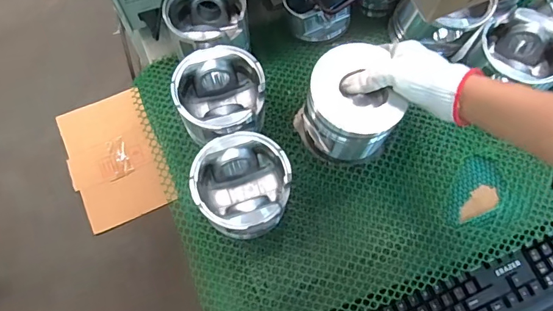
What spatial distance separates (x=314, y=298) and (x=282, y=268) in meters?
0.052

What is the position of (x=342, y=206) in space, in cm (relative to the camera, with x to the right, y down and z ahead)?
(8.5, 6.6, 56.8)

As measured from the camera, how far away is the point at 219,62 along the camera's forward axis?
1.768 feet

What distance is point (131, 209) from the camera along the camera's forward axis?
1.331m

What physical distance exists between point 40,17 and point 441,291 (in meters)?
1.707

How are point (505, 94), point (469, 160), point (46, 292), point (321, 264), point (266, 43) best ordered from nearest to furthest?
point (505, 94)
point (321, 264)
point (469, 160)
point (266, 43)
point (46, 292)

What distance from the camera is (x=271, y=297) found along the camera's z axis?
0.528 meters

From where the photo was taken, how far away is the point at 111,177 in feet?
4.467

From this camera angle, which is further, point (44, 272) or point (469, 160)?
point (44, 272)

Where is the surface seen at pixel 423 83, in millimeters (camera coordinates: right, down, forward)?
(149, -74, 446)

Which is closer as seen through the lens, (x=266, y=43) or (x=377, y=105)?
(x=377, y=105)

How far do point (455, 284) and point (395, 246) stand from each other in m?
0.139

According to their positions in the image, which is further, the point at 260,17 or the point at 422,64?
the point at 260,17

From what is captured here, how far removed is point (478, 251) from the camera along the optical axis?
1.858 ft

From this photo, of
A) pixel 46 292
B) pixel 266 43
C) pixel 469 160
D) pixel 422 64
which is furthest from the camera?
pixel 46 292

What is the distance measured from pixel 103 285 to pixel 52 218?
0.847ft

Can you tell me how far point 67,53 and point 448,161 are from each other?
5.308ft

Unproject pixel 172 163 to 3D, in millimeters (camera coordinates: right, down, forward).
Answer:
(-143, 11, 587)

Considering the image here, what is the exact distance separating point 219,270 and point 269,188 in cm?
12.0

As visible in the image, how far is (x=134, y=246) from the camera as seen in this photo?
1306 mm

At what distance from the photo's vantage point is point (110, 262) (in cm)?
129.6

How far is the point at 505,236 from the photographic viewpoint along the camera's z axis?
57.4 centimetres

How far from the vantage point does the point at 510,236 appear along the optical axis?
57.5 centimetres
